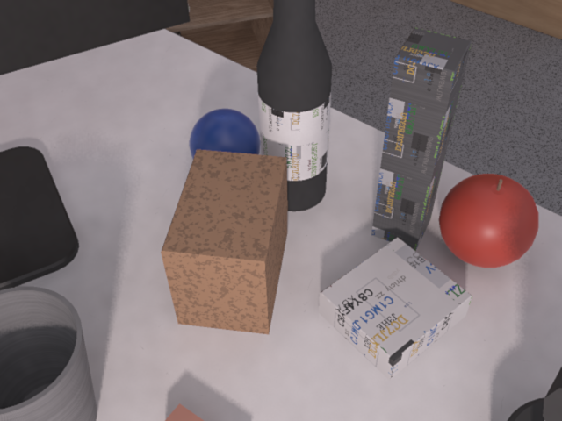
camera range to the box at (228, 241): 44.9 cm
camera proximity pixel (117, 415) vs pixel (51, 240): pixel (117, 415)
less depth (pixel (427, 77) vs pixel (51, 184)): pixel (427, 77)
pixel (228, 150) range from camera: 57.5 cm
